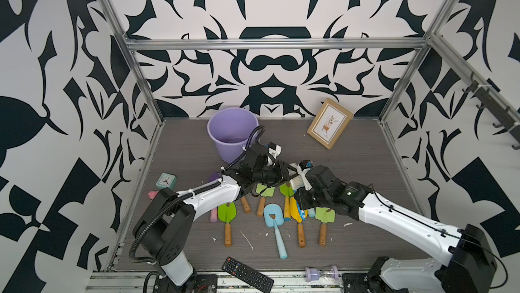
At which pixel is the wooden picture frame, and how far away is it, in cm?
(332, 120), 108.3 cm
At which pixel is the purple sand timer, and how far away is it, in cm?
(311, 274), 74.9 cm
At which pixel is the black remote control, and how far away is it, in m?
(251, 277), 0.758 m
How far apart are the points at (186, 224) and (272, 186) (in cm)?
37.1
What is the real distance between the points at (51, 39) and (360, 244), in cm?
113.3
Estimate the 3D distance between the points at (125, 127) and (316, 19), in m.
0.875
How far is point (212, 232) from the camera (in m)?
0.866
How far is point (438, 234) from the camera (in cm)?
44.8
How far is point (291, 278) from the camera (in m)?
0.786
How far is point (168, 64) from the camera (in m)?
1.026
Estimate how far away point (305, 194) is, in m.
0.721
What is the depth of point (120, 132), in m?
0.943
